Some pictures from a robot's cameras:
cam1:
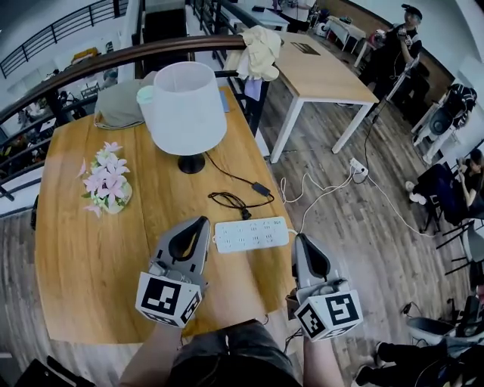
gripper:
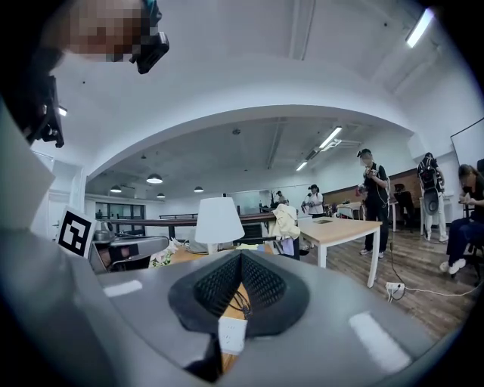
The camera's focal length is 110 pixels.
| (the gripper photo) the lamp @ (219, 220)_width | 17.1 centimetres |
